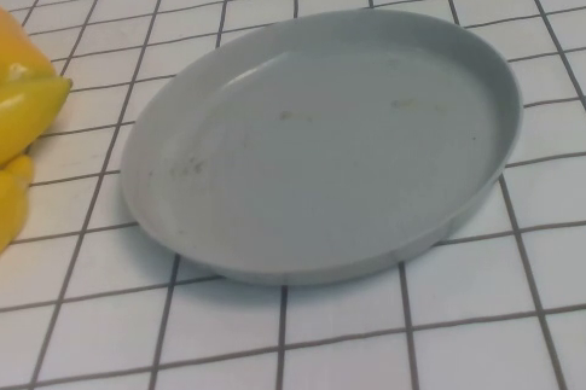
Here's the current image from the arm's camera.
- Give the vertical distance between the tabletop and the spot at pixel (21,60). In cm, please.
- 3.5 cm
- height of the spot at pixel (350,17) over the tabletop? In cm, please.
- 1.7 cm
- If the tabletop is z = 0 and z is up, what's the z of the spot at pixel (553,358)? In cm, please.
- 0.0 cm
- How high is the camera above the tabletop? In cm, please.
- 22.9 cm
